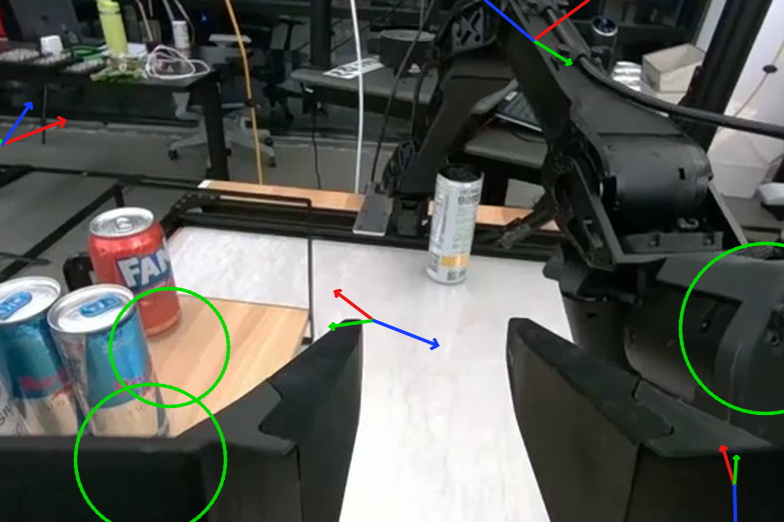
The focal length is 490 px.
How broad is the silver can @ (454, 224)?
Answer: 54 mm
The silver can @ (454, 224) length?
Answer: 156 mm
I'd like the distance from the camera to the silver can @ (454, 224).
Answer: 615 mm
